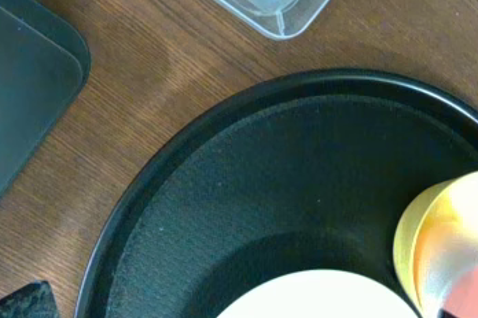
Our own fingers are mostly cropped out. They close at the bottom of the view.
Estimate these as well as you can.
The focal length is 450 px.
> Work out how far left or right the round black tray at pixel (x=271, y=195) is from the claw.
Left by 0.4 cm
> How far must I push the gripper forward so the fingertips line up with the round black tray?
A) 8.9 cm
B) 19.0 cm
C) 4.2 cm
B)
